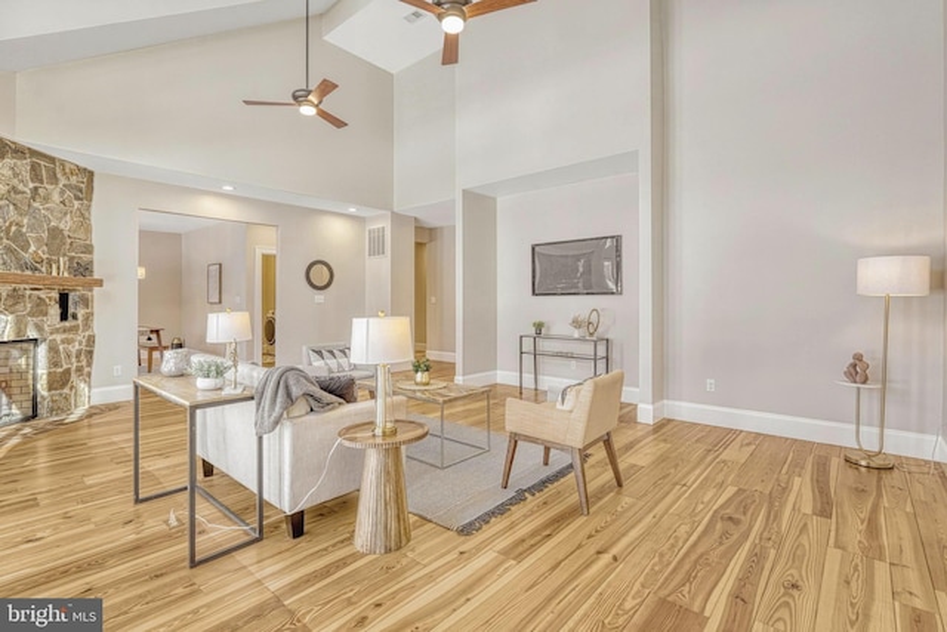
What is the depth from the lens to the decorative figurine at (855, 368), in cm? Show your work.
Edges: (857, 352), (857, 384)
Physical size across the view ≈ 24.1 cm
Size in the image = 384 − 352 = 32 px
Focal length ≈ 450 px
Depth = focal length × physical size / size in the image = 450 × 24.1 / 32 = 338.9 cm
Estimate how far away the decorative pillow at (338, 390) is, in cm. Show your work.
Edges: (316, 383), (356, 383)
Physical size across the view ≈ 23.2 cm
Size in the image = 356 − 316 = 40 px
Depth = focal length × physical size / size in the image = 450 × 23.2 / 40 = 261.0 cm
